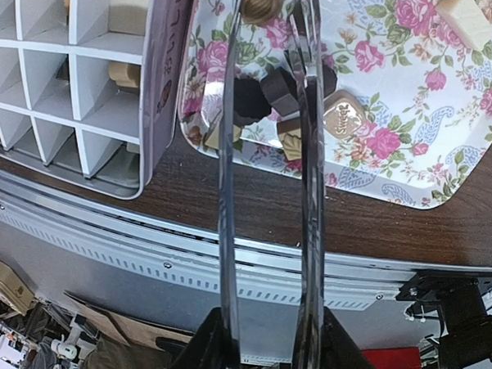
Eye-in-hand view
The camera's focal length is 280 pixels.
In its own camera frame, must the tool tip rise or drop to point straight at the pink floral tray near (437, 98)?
I'd say up.
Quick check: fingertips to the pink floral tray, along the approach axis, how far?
About 10.0 centimetres, forward only.
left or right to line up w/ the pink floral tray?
Easy: right.
